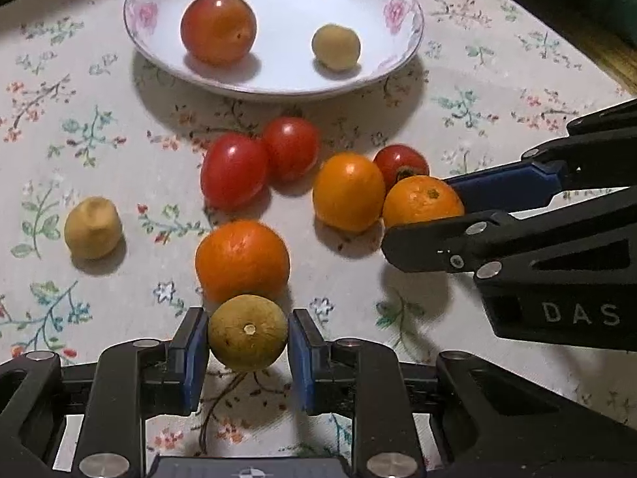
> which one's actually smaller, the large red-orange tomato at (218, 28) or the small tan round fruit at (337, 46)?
The small tan round fruit.
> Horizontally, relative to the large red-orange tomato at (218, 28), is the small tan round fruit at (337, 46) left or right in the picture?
Right.
